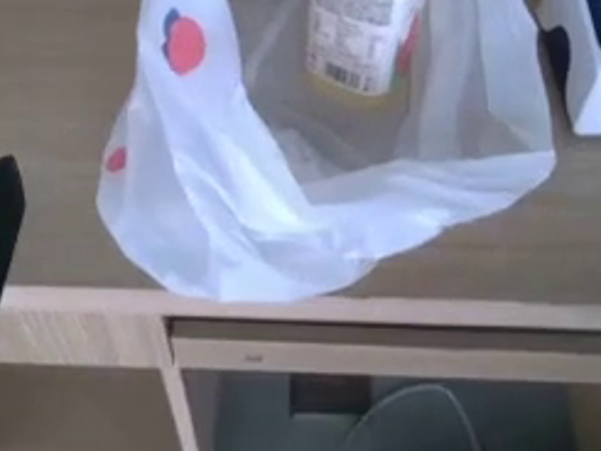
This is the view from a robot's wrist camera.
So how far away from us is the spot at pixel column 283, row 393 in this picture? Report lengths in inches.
45.5 in from the camera.
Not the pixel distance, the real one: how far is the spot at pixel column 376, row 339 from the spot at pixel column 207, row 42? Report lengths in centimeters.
Roughly 26.0 cm.
